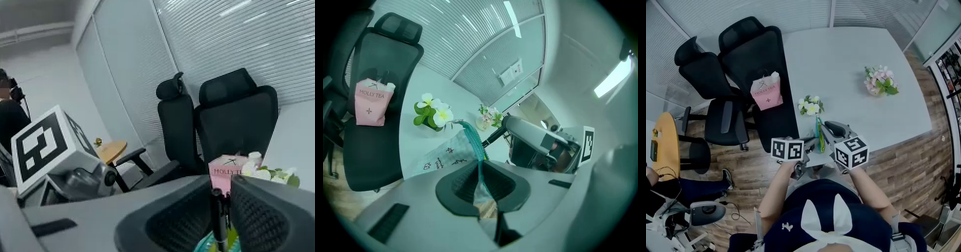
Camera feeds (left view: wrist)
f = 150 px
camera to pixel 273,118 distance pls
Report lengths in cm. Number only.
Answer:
62.1
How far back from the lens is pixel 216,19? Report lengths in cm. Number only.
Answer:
75.1
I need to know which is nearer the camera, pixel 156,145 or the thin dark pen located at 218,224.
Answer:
thin dark pen located at 218,224
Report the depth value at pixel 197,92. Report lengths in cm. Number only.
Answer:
110.9
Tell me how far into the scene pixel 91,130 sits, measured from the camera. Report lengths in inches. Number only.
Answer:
118.6
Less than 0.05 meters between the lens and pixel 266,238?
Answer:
No
